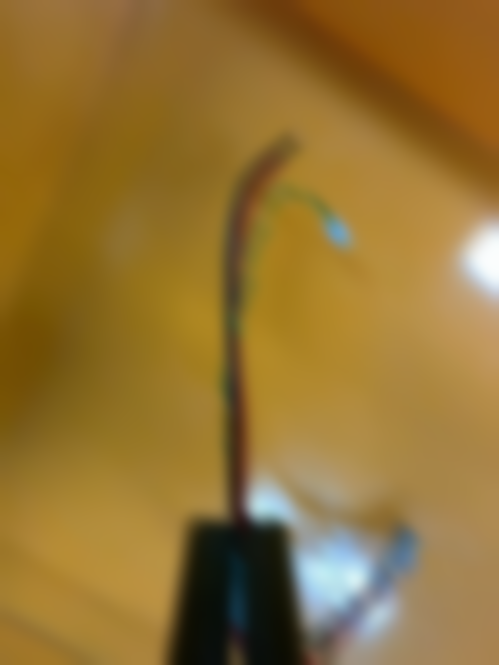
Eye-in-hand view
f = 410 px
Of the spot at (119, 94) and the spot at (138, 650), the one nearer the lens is the spot at (119, 94).
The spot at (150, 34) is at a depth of 115 mm.
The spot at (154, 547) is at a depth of 171 mm.
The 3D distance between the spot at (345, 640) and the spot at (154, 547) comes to 93 mm.
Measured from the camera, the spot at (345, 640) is 176 mm away.
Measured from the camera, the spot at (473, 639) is 169 mm away.
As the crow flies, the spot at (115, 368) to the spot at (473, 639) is 183 mm.
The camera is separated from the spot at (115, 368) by 148 mm.
